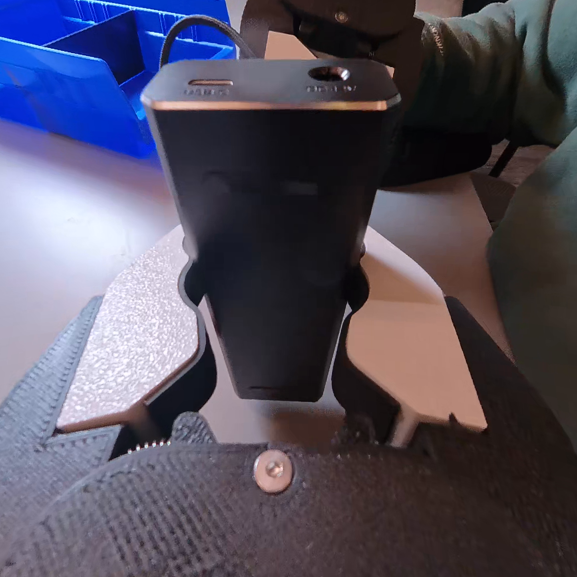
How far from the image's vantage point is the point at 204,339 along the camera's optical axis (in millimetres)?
78

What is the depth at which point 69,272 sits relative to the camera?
24.6cm

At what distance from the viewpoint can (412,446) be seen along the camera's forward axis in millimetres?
68

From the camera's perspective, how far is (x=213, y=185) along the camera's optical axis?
7.1cm

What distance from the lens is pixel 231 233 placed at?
8.4 centimetres

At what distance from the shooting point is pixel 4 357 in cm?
20.8

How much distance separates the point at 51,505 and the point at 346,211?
74 mm

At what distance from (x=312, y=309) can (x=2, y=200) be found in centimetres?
33.6

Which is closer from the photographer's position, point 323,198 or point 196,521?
point 196,521

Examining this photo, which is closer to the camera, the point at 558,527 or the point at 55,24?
the point at 558,527

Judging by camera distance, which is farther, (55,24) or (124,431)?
(55,24)

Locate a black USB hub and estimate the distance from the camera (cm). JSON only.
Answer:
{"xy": [265, 182], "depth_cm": 7.0}

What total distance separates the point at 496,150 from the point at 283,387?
163.7 centimetres

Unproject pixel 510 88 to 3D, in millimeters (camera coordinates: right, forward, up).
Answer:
(207, 288, 189)

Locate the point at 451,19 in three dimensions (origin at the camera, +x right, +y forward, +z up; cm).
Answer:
(14.9, 27.0, 24.6)

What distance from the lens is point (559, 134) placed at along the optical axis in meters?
0.288

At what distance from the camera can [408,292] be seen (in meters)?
0.094

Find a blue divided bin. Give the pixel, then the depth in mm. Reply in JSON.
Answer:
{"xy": [16, 66], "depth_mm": 266}
